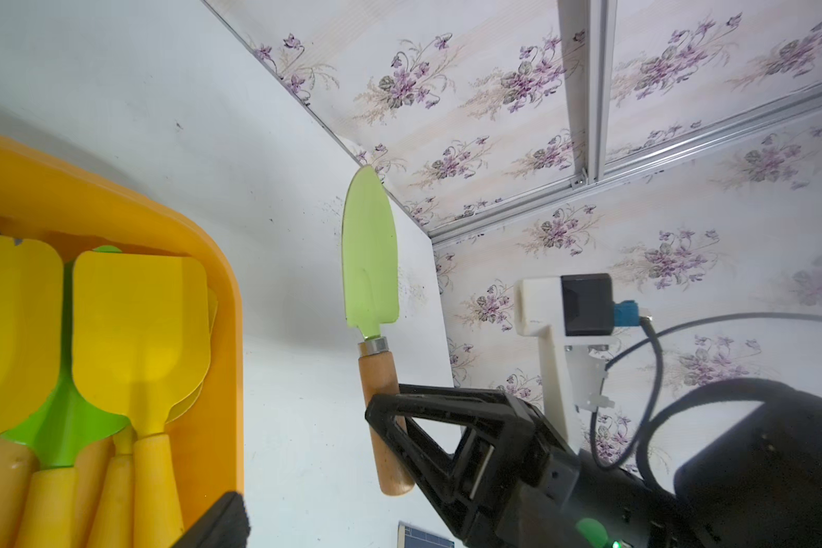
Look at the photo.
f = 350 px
Is the separation between the yellow-orange storage box near [220, 260] and the tool tip below 9.5 centimetres? Write 1 for yes and 0 for no.
0

